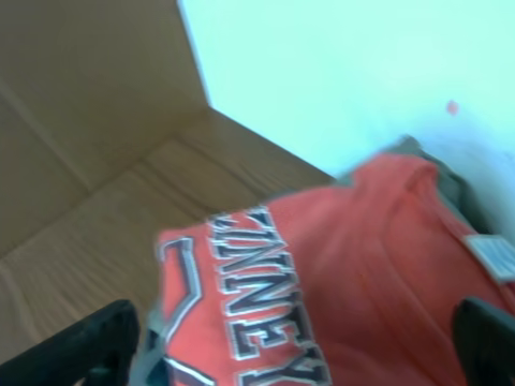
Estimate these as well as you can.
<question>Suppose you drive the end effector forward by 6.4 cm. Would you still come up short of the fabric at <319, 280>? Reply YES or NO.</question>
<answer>YES.</answer>
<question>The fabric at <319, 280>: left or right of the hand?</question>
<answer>Right, that's it.</answer>
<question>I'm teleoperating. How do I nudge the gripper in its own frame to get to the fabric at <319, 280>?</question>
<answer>The gripper should go 1.5 cm right, 6.8 cm down and 9.6 cm forward.</answer>
